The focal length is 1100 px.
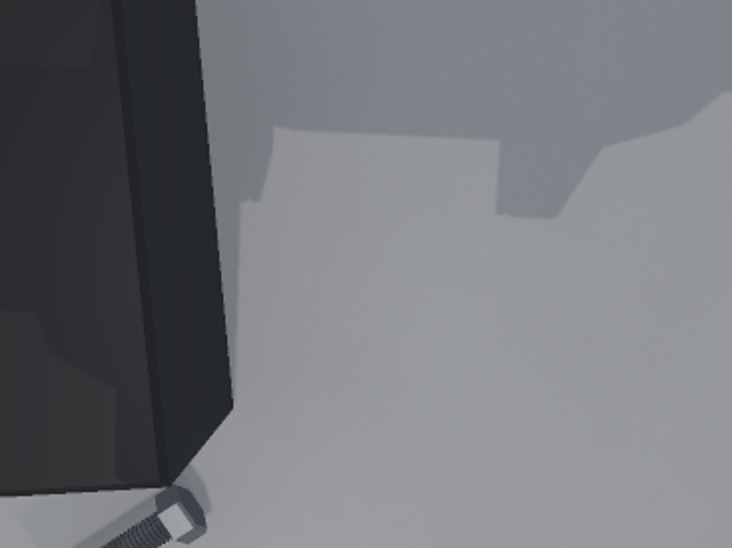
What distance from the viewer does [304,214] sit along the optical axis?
198mm

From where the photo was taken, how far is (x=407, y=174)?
0.645ft

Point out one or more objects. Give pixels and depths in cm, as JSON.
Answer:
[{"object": "block", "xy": [28, 162], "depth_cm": 14.0}, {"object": "bolt", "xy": [154, 529], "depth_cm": 19.5}]

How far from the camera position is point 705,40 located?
19.3 centimetres

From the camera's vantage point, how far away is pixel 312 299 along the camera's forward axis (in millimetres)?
199

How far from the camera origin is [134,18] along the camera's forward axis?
0.146 m

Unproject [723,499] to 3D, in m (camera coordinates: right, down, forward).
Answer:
(0.063, 0.040, 0.199)

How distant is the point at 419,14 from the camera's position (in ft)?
0.639

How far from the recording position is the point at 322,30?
19.5cm

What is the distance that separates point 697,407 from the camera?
198 mm

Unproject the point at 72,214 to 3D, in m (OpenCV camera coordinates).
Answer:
(-0.038, -0.008, 0.140)
